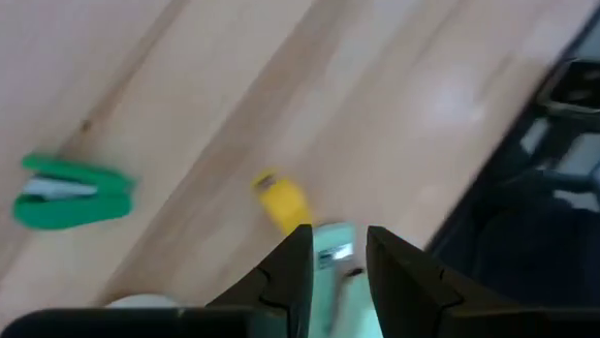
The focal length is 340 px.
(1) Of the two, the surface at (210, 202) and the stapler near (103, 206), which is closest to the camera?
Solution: the stapler near (103, 206)
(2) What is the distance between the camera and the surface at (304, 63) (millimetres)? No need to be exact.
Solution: 166 millimetres
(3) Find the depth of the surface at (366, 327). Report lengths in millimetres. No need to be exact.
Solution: 167 millimetres
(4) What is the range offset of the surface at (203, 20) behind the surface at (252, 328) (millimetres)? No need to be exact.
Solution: 104 millimetres
